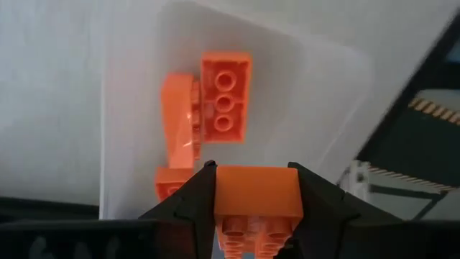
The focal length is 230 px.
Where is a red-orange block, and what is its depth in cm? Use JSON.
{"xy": [226, 65], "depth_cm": 13.9}
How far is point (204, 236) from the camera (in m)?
0.070
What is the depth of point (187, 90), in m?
0.141
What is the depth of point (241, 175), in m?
0.085
